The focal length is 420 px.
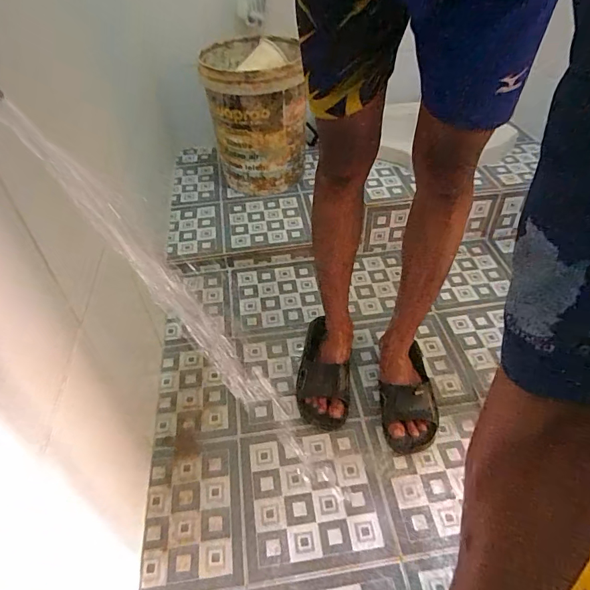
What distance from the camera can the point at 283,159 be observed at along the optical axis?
122.7 cm

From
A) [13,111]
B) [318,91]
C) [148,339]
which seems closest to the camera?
[13,111]

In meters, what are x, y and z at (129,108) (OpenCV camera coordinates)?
(-0.449, -0.507, 1.144)

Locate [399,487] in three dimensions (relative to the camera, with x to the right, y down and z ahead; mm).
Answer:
(186, 344, 754)

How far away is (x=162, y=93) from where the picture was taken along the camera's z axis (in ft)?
4.121

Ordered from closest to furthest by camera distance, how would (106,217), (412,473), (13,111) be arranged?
(13,111), (106,217), (412,473)

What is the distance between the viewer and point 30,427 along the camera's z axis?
0.425 metres

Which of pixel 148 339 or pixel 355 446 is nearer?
pixel 355 446

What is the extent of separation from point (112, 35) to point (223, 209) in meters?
0.503

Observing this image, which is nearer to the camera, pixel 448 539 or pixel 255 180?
pixel 448 539

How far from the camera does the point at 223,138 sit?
1.185 m

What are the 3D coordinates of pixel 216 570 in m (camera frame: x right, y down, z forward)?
(-0.125, 0.439, 0.673)

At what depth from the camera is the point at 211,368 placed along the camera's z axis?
0.930 meters

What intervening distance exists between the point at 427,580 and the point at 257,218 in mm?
934

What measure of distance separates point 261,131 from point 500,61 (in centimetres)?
70.7

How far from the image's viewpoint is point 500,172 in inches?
48.11

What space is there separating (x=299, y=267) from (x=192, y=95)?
2.306 feet

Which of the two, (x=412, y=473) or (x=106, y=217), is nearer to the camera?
(x=106, y=217)

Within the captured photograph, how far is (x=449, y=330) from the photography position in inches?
39.48

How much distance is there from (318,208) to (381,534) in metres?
0.572

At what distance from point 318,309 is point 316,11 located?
639 mm

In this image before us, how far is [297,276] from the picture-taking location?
1.131m

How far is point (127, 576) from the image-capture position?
65.0 cm
